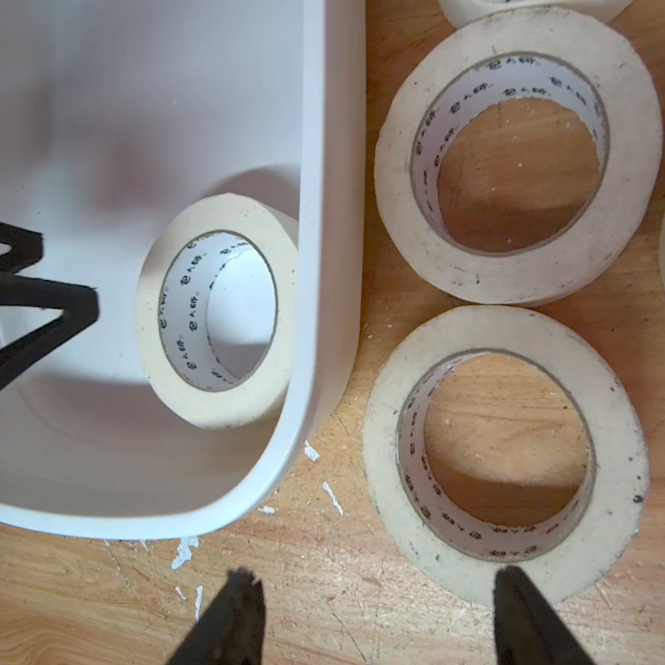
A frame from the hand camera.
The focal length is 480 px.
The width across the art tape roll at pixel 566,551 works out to 11 centimeters.
